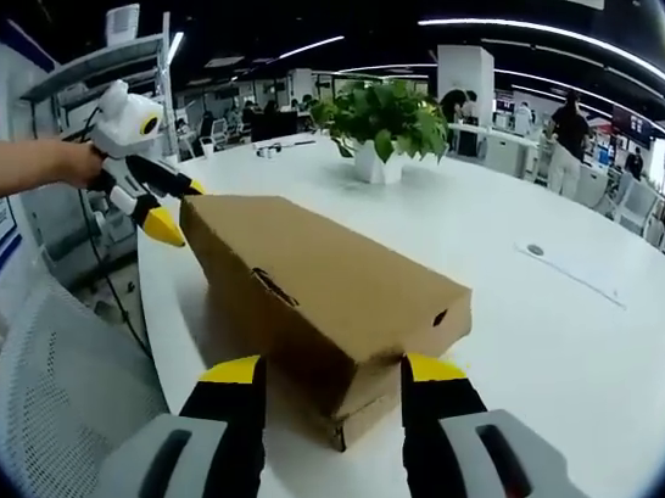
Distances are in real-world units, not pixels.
What is the direct line distance between the point at (201,112) and the point at (467,50)?
628.8 centimeters.
I want the one farther from the camera, the point at (245,238) or the point at (492,374).
The point at (492,374).
Report the depth value at the point at (280,389).
21.8 centimeters.
Along the viewing direction, how far away is the point at (467,50)?
353.9 centimeters.
does the camera sit more than 80 centimeters from the point at (456,202)
(yes/no)
No.
For this photo, is the point at (372,184) or the point at (201,112) closer to the camera?
The point at (372,184).
